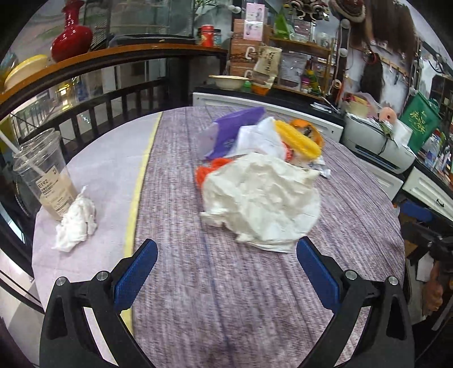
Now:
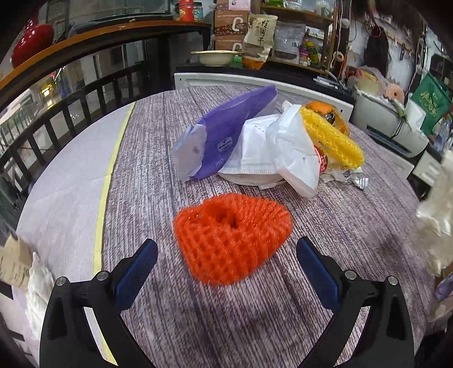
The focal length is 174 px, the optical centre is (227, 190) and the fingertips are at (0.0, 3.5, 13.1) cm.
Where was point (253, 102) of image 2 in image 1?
[249, 116]
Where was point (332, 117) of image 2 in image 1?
[308, 129]
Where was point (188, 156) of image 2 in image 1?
[207, 142]
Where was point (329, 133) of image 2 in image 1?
[293, 135]
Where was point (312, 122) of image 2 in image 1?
[284, 128]
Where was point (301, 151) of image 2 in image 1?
[270, 141]
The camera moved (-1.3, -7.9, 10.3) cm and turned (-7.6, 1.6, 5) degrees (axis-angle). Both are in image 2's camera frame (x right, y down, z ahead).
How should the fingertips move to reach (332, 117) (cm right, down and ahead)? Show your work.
Match in image 1: (308, 129)
Lens distortion: too large to triangulate
Depth ≈ 24.2 cm
Right of the camera ≈ 18.2 cm
Down from the camera ≈ -12.7 cm
From the fingertips = (right, down, depth) - fingertips = (18.2, -12.7, 24.2) - (0.0, 3.5, 13.1) = (18.2, -16.2, 11.1) cm
Between the fingers? no
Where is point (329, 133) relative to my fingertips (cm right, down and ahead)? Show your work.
Match in image 1: (293, 135)
Lens distortion: too large to triangulate
Depth ≈ 16.4 cm
Right of the camera ≈ 11.5 cm
Down from the camera ≈ -6.4 cm
From the fingertips = (right, down, depth) - fingertips = (11.5, -6.4, 16.4) - (0.0, 3.5, 13.1) = (11.5, -9.9, 3.3) cm
Between the fingers? no
